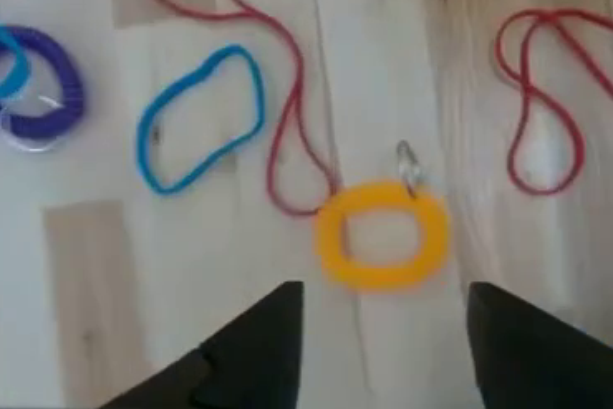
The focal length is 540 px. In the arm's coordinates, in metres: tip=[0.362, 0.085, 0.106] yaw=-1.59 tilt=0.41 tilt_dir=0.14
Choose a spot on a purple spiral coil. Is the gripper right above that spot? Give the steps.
Purple spiral coil: at (45, 126)
Going straight down, the gripper lands at: (380, 268)
Gap right in the picture ≈ -0.146 m
Gap up in the picture ≈ 0.061 m
Picture right, in the arm's axes = (cos(yaw), sin(yaw)) = (cos(-1.59), sin(-1.59)) = (-0.019, -1.000)
Picture up, in the arm's axes = (-sin(yaw), cos(yaw)) = (1.000, -0.019)
Move = gap right × picture right + gap up × picture up = -0.146 × (-0.019, -1.000) + 0.061 × (1.000, -0.019) = (0.064, 0.145) m
New position = tip + move = (0.362, 0.085) + (0.064, 0.145) = (0.426, 0.230) m
Length of the move = √(0.064² + 0.145²) = 0.158 m
Lined up (within 0.02 m)? 0.158 ≥ 0.02, so no
